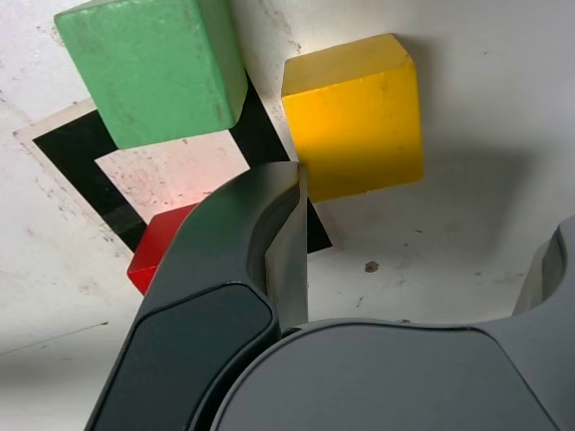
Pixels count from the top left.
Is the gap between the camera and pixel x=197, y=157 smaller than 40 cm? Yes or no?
Yes.
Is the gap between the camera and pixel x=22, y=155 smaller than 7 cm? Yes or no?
No.
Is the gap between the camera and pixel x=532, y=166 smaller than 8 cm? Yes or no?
No.
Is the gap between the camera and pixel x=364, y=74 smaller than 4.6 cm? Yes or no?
No.
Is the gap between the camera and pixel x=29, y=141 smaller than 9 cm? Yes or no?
No.
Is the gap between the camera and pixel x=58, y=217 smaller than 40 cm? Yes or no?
Yes.
